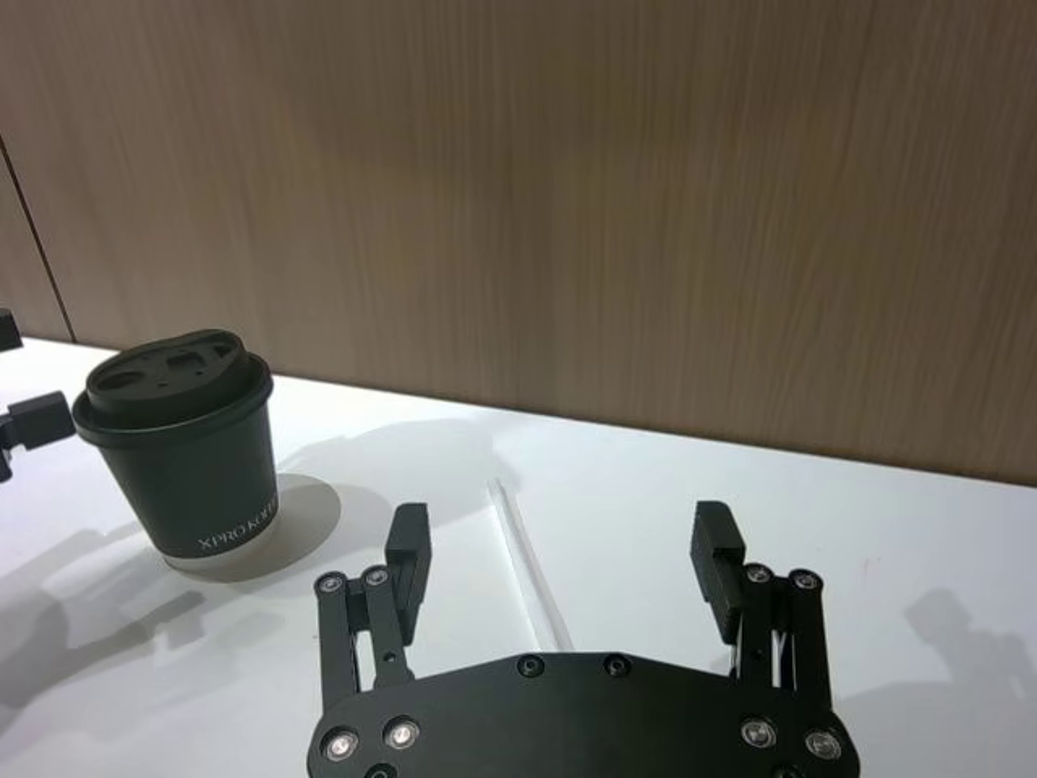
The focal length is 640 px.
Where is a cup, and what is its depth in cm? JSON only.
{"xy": [185, 454], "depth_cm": 28.9}
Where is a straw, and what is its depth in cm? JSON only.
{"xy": [514, 545], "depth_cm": 34.5}
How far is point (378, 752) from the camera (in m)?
0.101
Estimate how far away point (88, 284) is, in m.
0.565
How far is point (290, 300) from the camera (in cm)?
50.0
